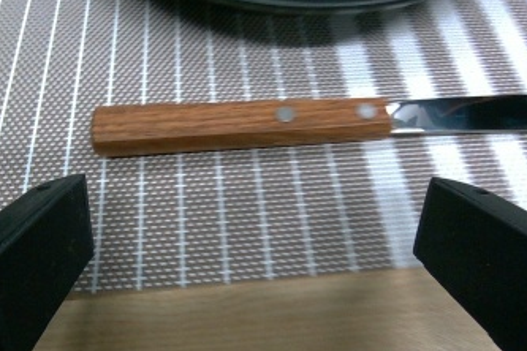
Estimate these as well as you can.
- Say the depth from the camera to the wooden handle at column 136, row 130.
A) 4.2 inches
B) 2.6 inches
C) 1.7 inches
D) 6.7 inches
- A
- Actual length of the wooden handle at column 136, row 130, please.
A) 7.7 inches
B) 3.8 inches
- B
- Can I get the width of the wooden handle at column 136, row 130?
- 0.6 inches
